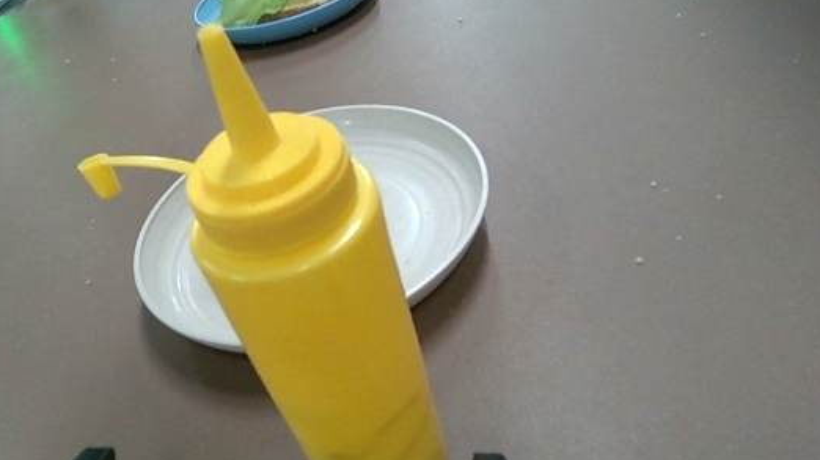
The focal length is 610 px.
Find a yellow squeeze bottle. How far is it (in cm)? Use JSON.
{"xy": [314, 319], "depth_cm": 13.8}
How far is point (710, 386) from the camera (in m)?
0.226
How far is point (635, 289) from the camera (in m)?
0.268
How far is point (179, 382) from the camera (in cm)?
29.4
